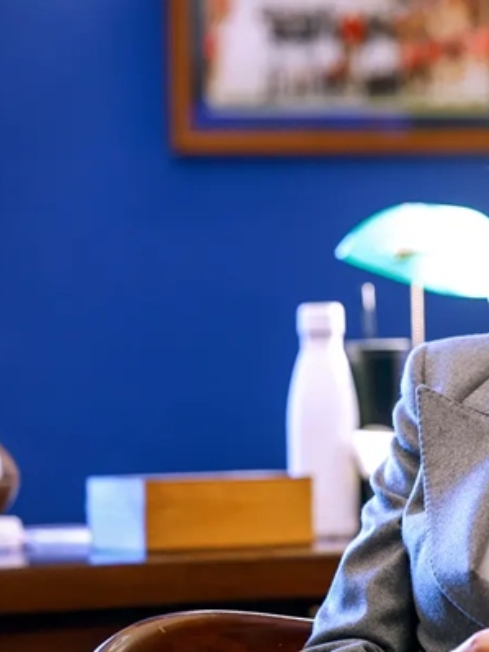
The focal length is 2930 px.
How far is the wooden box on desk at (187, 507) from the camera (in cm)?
411.1
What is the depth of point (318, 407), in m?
4.389
